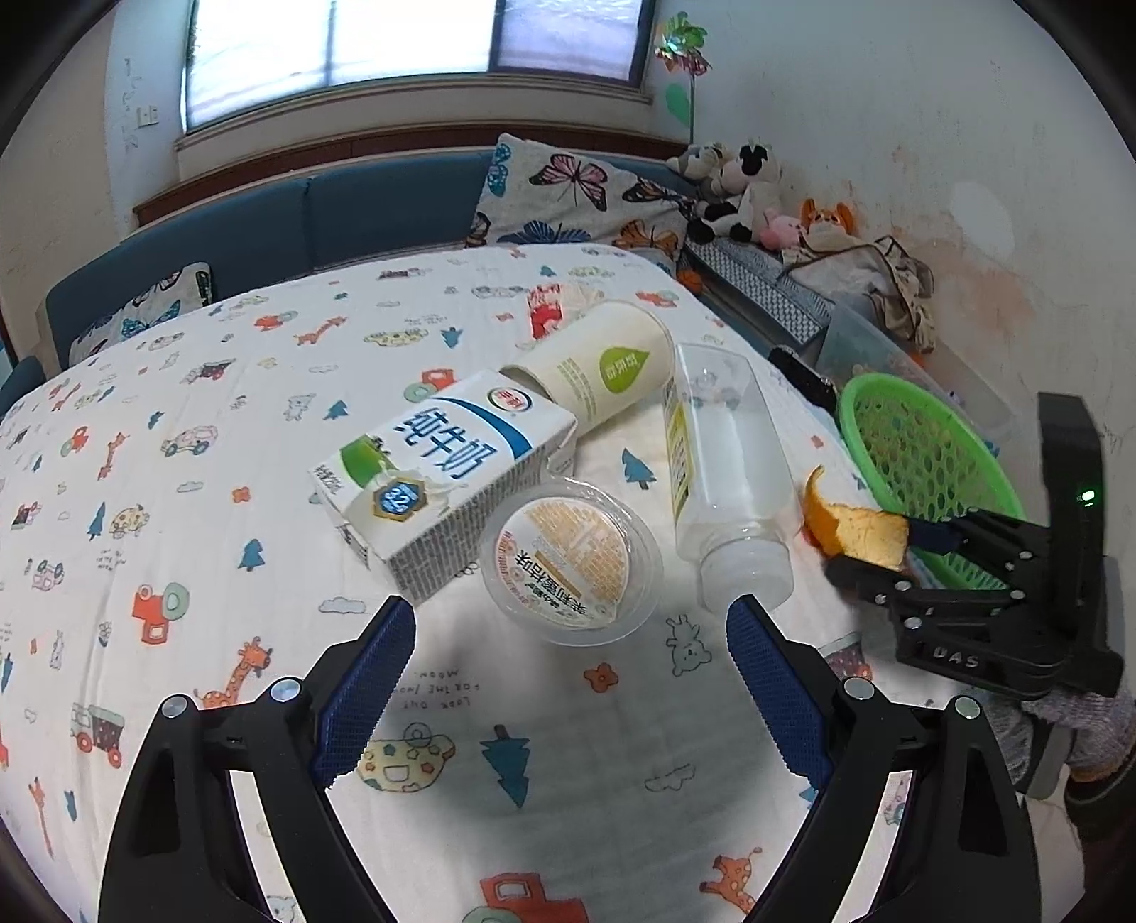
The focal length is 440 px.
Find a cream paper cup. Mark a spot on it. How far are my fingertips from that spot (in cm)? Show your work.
Where the fingertips would meet: at (565, 597), depth: about 13.1 cm
Cream paper cup: at (597, 373), depth: about 21.2 cm
Forward = object depth - fingertip depth = 21.2 - 13.1 = 8.1 cm
Right of the fingertips: about 1.6 cm
Down from the fingertips: about -8.9 cm
Distance = sqrt(forward^2 + right^2 + down^2) = sqrt(8.1^2 + 1.6^2 + (-8.9)^2) = 12.1 cm
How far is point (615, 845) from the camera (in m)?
0.12
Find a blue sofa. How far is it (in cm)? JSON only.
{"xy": [320, 214], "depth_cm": 84.3}
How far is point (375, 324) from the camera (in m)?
0.32
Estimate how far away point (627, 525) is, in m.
0.17
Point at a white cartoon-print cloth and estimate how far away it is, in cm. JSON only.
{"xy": [214, 427], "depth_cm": 22.6}
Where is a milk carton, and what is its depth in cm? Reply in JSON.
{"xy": [444, 476], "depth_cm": 16.4}
